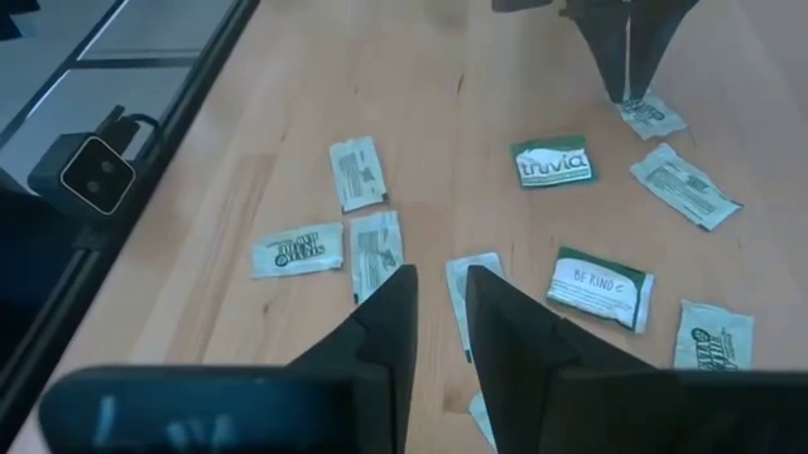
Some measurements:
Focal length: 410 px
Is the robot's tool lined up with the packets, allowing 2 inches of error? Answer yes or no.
no
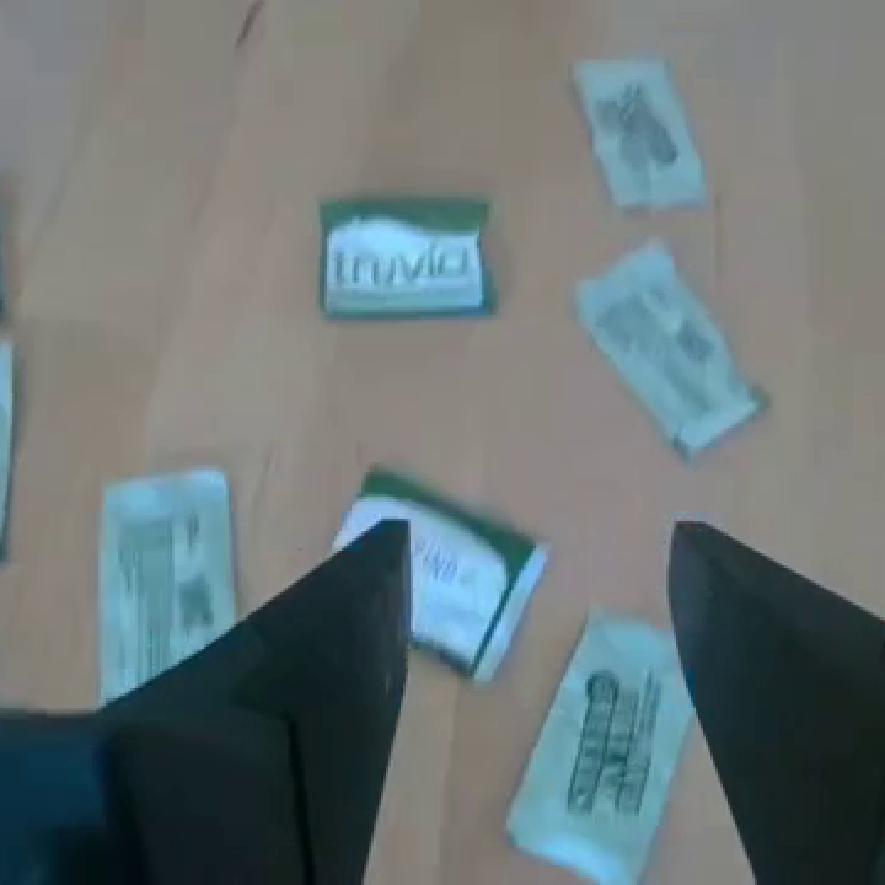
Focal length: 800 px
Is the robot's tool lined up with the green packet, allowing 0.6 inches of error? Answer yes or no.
no
